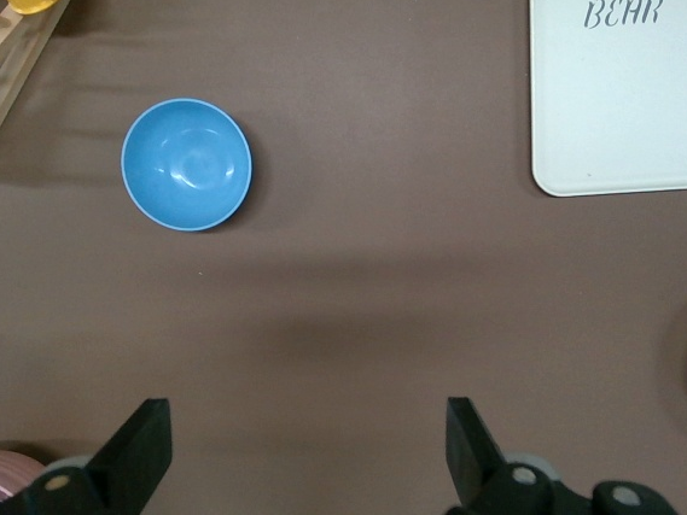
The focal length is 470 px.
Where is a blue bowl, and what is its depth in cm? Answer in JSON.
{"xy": [186, 164], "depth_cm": 51.4}
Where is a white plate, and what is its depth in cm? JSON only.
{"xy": [627, 9], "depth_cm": 49.4}
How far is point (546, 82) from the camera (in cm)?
50.6
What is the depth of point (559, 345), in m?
0.544
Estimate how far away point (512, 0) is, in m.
0.497
